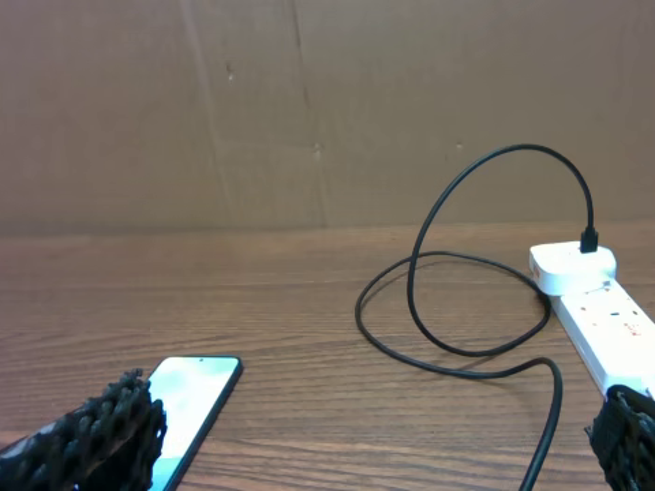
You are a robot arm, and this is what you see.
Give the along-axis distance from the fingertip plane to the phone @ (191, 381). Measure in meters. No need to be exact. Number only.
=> 0.21
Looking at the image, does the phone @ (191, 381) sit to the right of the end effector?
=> No
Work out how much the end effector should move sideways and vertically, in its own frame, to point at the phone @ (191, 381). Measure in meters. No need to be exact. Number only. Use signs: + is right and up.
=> -0.16, -0.18
